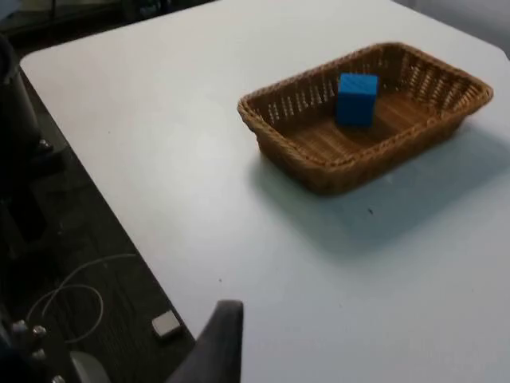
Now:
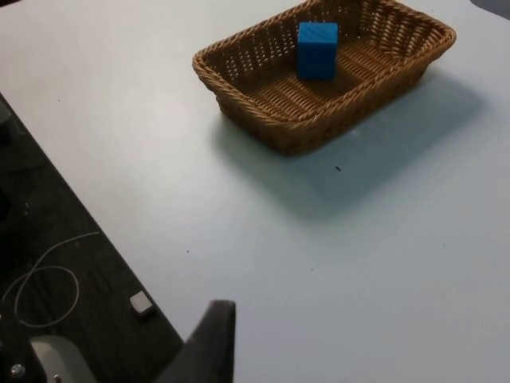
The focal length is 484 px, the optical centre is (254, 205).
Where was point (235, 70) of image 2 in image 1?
[276, 114]
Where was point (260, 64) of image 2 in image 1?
[300, 109]
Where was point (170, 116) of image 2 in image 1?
[212, 152]
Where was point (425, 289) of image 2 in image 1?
[451, 338]
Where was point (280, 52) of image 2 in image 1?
[320, 99]
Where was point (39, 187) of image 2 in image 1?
[74, 208]
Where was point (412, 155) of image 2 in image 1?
[444, 206]
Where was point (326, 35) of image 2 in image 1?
[365, 86]
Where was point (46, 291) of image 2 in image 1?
[71, 309]
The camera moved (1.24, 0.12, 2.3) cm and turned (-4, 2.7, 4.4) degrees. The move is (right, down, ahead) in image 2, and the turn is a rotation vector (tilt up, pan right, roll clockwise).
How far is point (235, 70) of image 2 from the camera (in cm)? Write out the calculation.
Same point in image 1: (276, 114)
Lens distortion: small
Corrected for the turn = (276, 114) rotated by (4, -2.7, -4.4) degrees = (245, 78)
Disparity in x = 245 - 235 = 10 px
Pixels from centre = 245 - 254 = -9 px
Depth = (focal length * move right - pixels from centre * move ahead) / disparity = (484 * 1.24 - (-9) * 2.3) / 10 = (600.16 - (-20.7)) / 10 = 620.86 / 10 = 62.1 cm
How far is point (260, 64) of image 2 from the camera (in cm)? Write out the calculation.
Same point in image 1: (300, 109)
Lens distortion: small
Corrected for the turn = (300, 109) rotated by (4, -2.7, -4.4) degrees = (269, 71)
Disparity in x = 269 - 260 = 9 px, too small to triangulate
Estimated depth: about 64.9 cm
